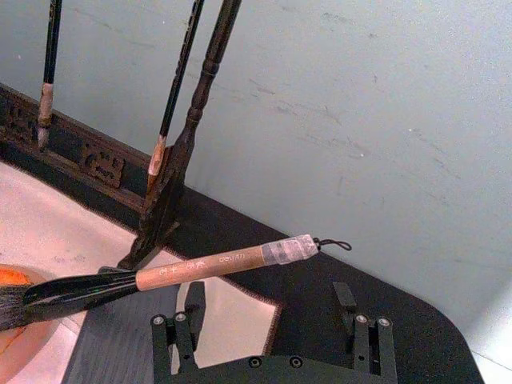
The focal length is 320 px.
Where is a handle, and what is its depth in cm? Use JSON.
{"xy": [296, 248], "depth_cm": 18.9}
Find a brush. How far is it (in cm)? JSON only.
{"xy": [26, 304], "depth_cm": 19.9}
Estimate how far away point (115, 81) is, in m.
0.471
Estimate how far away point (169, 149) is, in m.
0.276
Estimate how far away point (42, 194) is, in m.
0.349
